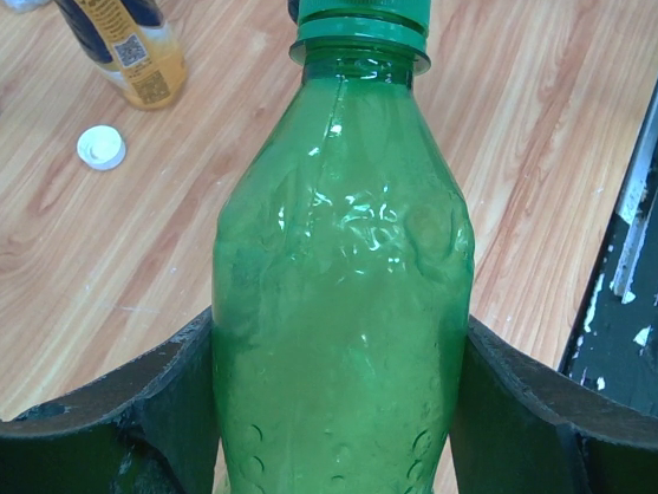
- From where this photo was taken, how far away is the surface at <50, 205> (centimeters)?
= 35.8
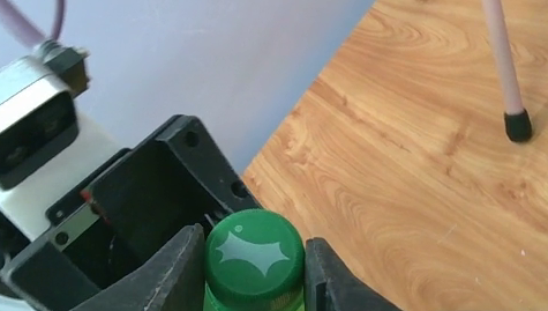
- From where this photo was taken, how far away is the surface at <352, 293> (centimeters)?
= 9.4
